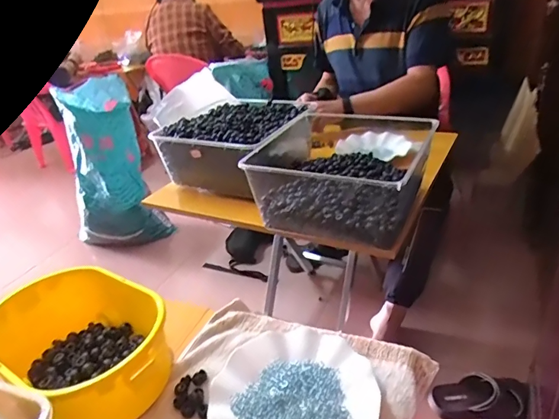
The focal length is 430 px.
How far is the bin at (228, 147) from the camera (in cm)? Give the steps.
Edges: (149, 137), (305, 109)
Real size: about 37.4 cm
Apparent size = sqrt((305 - 149)^2 + (137 - 109)^2) = 158 px
Depth = focal length * real size / apparent size = 430 * 37.4 / 158 = 101.8 cm
